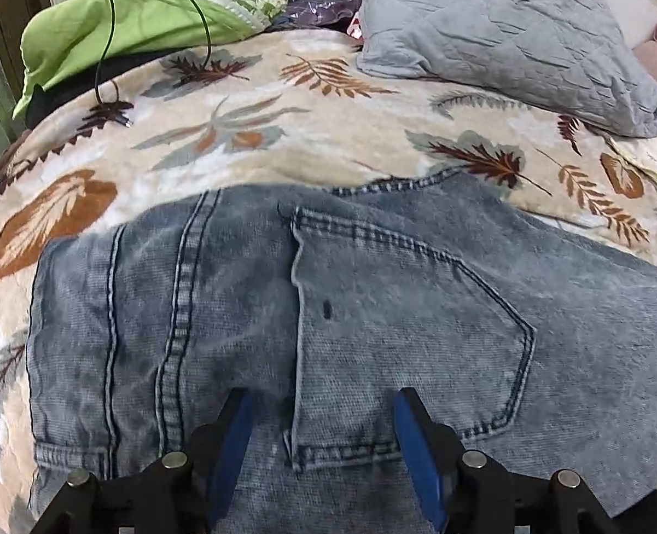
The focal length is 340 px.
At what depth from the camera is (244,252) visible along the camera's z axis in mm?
146

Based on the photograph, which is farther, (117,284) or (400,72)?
(400,72)

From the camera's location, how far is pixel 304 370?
11.7cm

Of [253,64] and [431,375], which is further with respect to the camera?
[253,64]

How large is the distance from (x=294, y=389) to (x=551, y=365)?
0.459ft

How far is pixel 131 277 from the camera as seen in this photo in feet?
0.43

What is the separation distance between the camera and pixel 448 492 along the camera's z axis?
0.06 meters

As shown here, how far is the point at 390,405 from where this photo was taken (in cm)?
12.2

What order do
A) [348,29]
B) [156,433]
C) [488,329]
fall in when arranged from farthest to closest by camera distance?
[348,29], [488,329], [156,433]

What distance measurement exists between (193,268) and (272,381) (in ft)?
0.20

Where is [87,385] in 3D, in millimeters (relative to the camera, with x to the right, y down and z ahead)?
(-106, 48, 112)

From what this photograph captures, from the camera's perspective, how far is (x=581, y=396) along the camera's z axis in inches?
5.43

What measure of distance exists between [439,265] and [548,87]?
1.598 feet

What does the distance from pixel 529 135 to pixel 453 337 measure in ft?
1.25

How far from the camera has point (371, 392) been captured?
0.398ft

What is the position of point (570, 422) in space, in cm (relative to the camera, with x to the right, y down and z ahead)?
(13.0, 7.7, 12.9)

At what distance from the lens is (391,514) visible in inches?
3.93

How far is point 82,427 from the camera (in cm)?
10.5

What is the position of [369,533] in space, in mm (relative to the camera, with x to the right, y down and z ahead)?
(16, 97, 95)

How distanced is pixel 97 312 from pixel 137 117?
0.31 meters

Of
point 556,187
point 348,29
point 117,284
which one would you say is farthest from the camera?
point 348,29

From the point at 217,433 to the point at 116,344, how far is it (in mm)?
74

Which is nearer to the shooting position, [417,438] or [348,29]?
[417,438]
